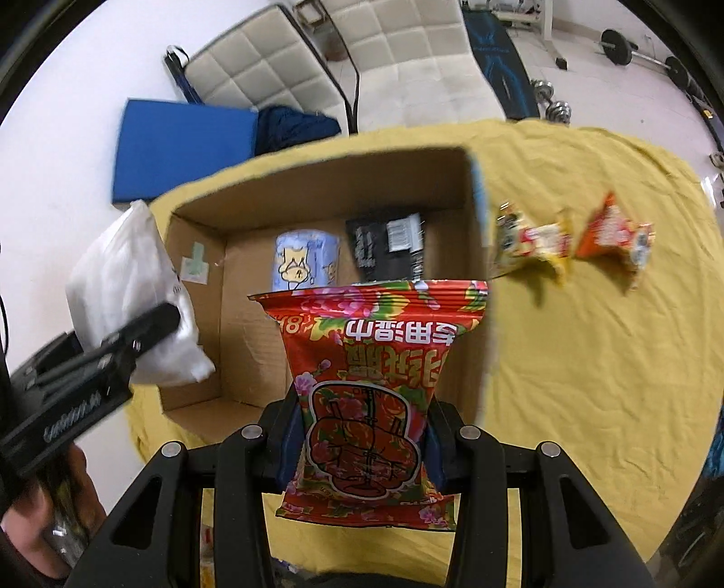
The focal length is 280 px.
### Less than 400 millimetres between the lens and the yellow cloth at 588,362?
yes

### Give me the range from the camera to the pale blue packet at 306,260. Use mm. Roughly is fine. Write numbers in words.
two hundred eighty-four millimetres

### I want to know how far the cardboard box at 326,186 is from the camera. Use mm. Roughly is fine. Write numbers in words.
two hundred fifty-six millimetres

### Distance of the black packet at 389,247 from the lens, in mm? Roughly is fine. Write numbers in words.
two hundred sixty-six millimetres

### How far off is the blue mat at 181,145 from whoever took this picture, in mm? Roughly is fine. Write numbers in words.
five hundred thirty-seven millimetres

